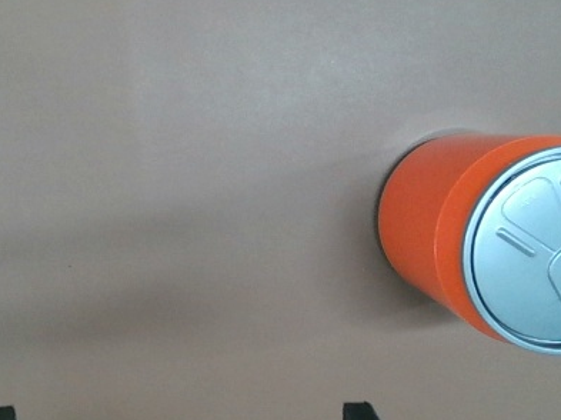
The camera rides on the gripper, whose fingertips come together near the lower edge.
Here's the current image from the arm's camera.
side offset from the gripper to the large orange can: Right by 25.8 cm.
hand-cam up/down offset from the gripper axis to the large orange can: Up by 1.0 cm.
